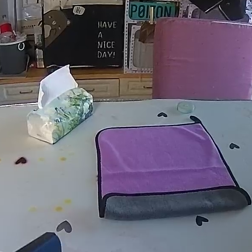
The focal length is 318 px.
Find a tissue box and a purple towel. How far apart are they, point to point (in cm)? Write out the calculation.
Tissue box: pixel (61, 119), depth ≈ 71.5 cm
Purple towel: pixel (162, 158), depth ≈ 71.6 cm
Offset in the image plane ≈ 25.7 cm
Depth offset = 71.6 − 71.5 = 0.1 cm
Total distance = √(offset in the image plane² + depth offset²) = √(25.7² + 0.1²) = 25.7 cm
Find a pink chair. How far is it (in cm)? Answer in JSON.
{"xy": [205, 60], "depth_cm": 205.4}
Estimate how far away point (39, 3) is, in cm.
221.2
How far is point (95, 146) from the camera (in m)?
0.74
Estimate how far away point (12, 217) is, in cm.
53.8
